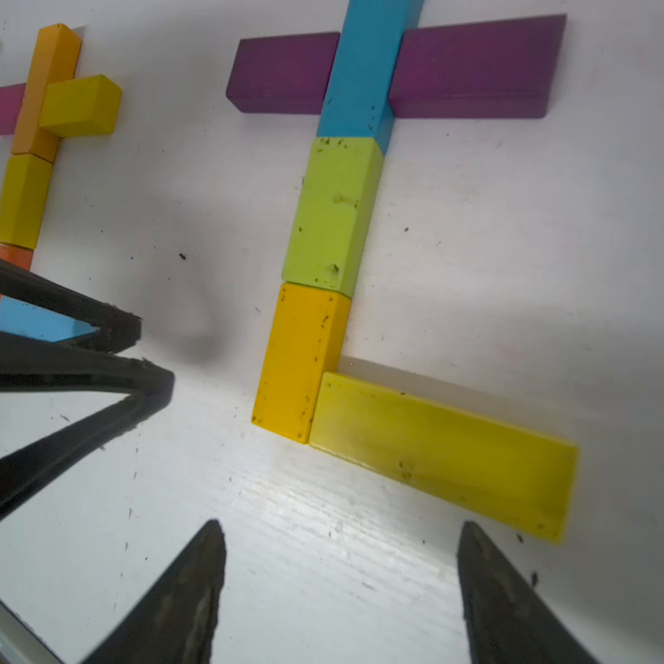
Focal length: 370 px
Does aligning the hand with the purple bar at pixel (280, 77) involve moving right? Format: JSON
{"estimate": false}
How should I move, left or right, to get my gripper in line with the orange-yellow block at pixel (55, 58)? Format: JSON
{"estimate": "left"}
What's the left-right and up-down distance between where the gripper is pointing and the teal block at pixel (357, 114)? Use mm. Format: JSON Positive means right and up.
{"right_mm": 9, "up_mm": 94}
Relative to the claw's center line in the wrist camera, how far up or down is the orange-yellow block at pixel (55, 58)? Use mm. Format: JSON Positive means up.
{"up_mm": 131}
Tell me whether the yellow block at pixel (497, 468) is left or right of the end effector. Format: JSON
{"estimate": "right"}
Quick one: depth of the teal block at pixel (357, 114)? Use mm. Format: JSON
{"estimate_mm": 158}
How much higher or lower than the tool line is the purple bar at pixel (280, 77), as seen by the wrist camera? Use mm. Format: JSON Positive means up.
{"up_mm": 109}
